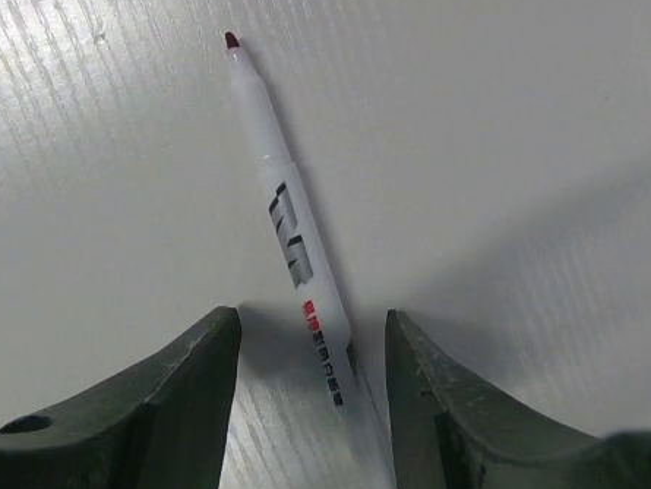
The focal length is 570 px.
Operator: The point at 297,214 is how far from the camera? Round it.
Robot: 6 inches.
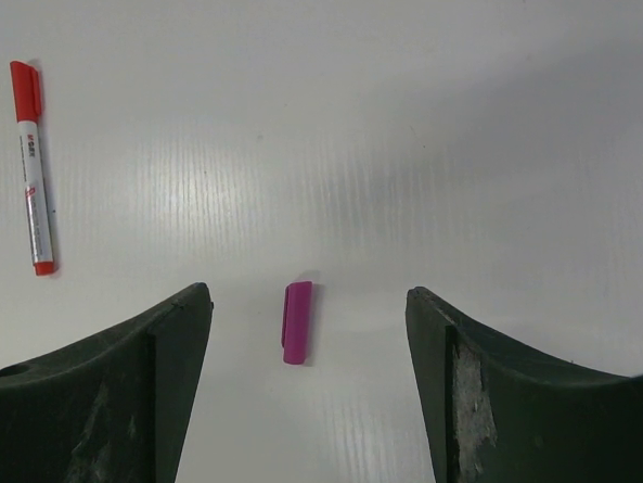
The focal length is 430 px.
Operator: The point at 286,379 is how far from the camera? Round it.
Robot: 9 inches.
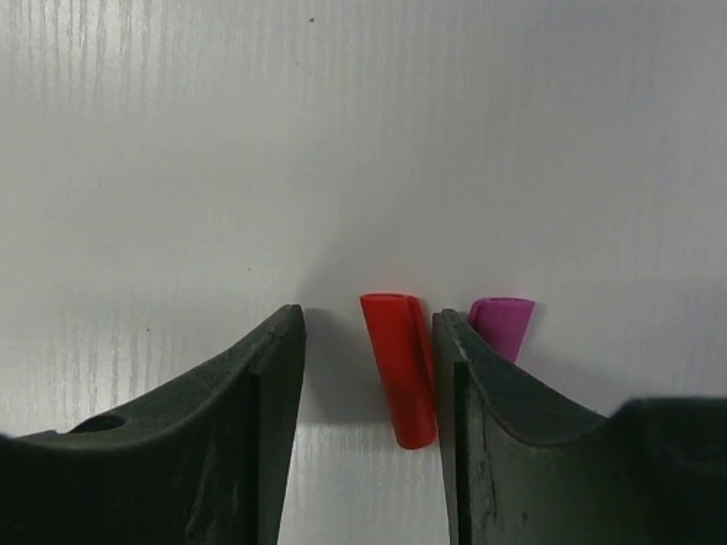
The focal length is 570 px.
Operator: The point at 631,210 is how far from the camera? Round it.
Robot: 6 inches.
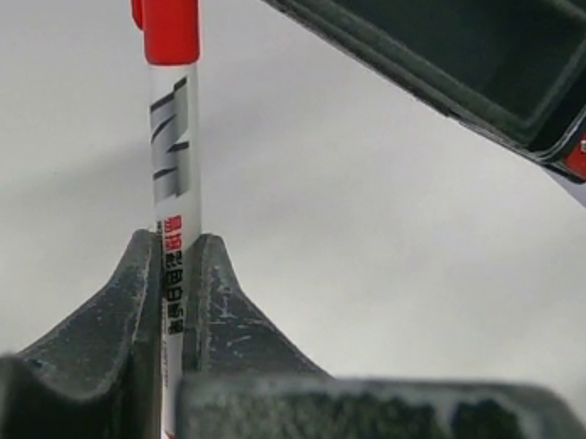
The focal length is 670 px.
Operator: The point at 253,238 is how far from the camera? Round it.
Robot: 18 inches.
